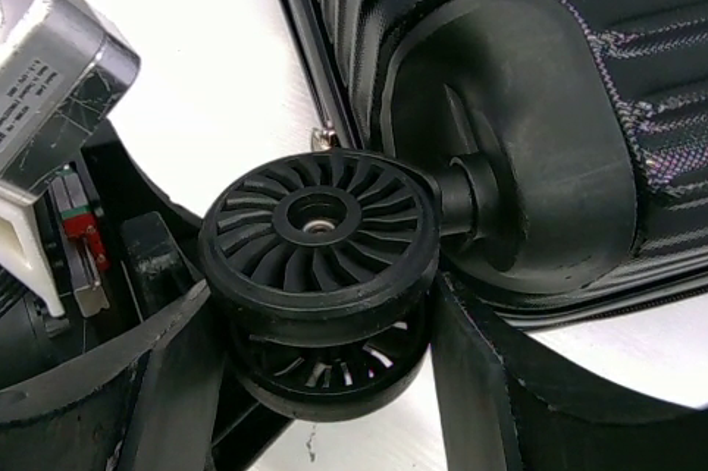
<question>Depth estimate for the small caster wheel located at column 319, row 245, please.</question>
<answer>I'd estimate 13 centimetres.</answer>
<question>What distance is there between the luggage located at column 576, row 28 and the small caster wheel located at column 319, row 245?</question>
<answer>About 13 centimetres.</answer>
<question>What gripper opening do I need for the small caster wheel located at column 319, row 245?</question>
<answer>Close to 5 centimetres.</answer>
